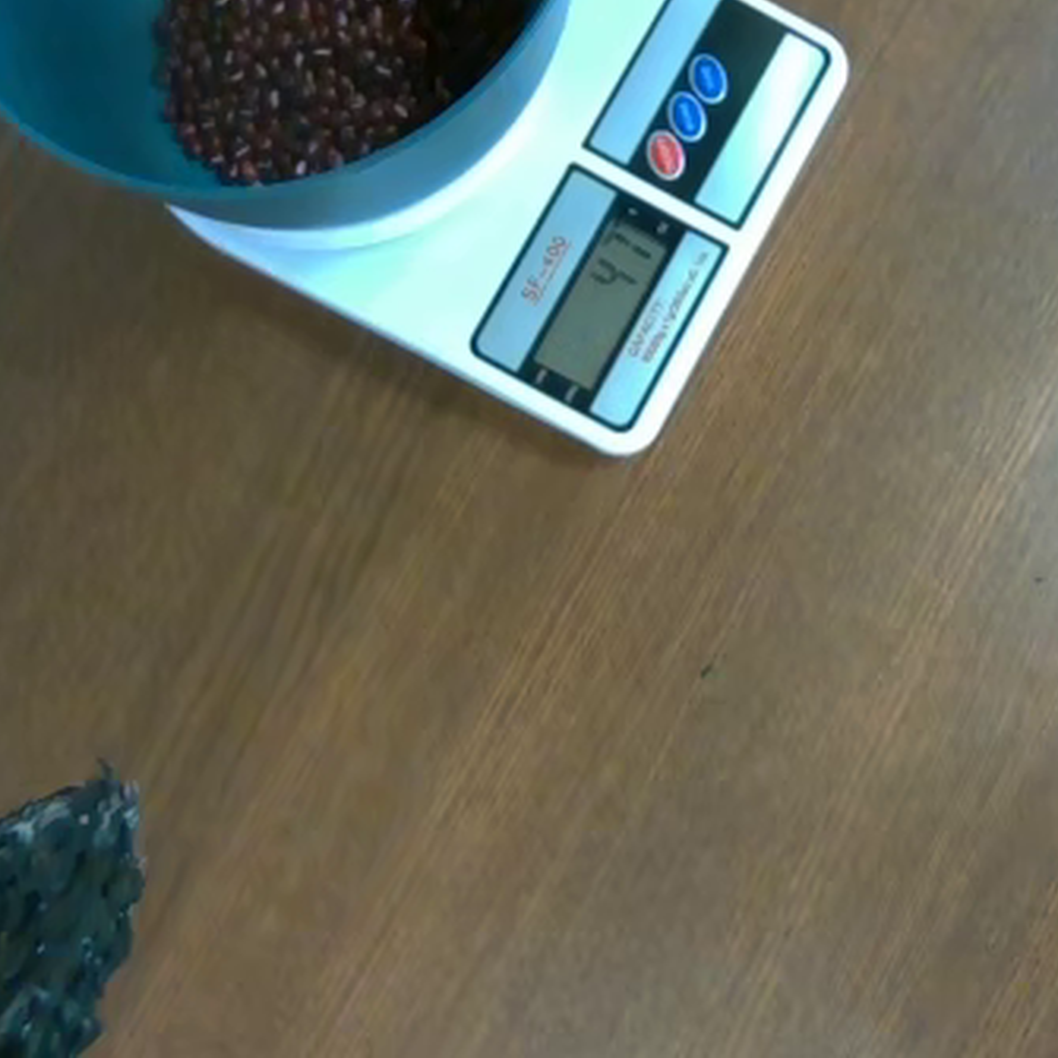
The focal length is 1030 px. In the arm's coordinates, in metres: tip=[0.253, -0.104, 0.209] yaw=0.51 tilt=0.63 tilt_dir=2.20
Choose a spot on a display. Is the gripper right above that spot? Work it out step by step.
Display: pixel (620, 266)
Going straight down, the gripper lands at: (687, 727)
Error right in the image ~ -0.020 m
Error up in the image ~ 0.140 m
Image right, in the arm's axes = (cos(yaw), sin(yaw)) = (cos(0.51), sin(0.51)) = (0.873, 0.488)
Image up, in the arm's axes = (-sin(yaw), cos(yaw)) = (-0.488, 0.873)
Move = error right * image right + error up * image up = -0.020 * (0.873, 0.488) + 0.140 * (-0.488, 0.873) = (-0.086, 0.112) m
Goal = tip + move = (0.253, -0.104) + (-0.086, 0.112) = (0.167, 0.008) m
Length of the move = sqrt((-0.086)**2 + 0.112**2) = 0.141 m
Lined up (within 0.02 m)? 0.141 >= 0.02, so no
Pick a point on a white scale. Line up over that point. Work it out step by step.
White scale: pixel (557, 285)
Going straight down, the gripper lands at: (687, 727)
Error right in the image ~ -0.040 m
Error up in the image ~ 0.132 m
Image right, in the arm's axes = (cos(yaw), sin(yaw)) = (cos(0.51), sin(0.51)) = (0.873, 0.488)
Image up, in the arm's axes = (-sin(yaw), cos(yaw)) = (-0.488, 0.873)
Move = error right * image right + error up * image up = -0.040 * (0.873, 0.488) + 0.132 * (-0.488, 0.873) = (-0.099, 0.096) m
Goal = tip + move = (0.253, -0.104) + (-0.099, 0.096) = (0.154, -0.008) m
Length of the move = sqrt((-0.099)**2 + 0.096**2) = 0.138 m
Lined up before moving (within 0.02 m)? 0.138 >= 0.02, so no
